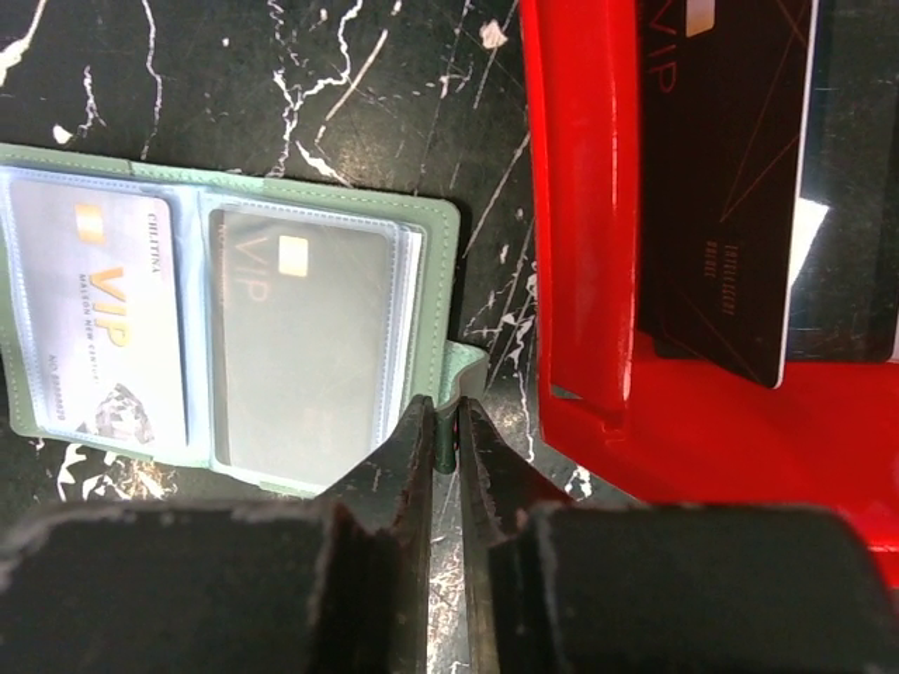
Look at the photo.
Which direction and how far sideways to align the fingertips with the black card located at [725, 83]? 5.5 centimeters right
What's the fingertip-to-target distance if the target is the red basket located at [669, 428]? 5.7 centimeters
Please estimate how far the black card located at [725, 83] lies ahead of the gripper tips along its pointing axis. 2.6 centimeters
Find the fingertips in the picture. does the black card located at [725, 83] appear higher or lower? higher
